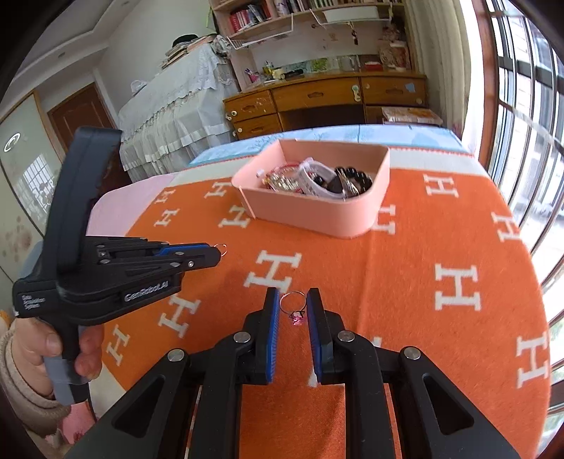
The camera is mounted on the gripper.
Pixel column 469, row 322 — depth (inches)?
Somewhere near 4.7 in.
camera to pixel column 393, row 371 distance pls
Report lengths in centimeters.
Depth: 6.3 cm.
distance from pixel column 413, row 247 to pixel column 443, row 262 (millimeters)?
Around 34 mm, point to point.
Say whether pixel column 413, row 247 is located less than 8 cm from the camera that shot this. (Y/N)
N
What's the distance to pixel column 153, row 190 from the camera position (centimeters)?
Looks like 84.9 cm.
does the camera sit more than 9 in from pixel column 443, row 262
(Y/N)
N
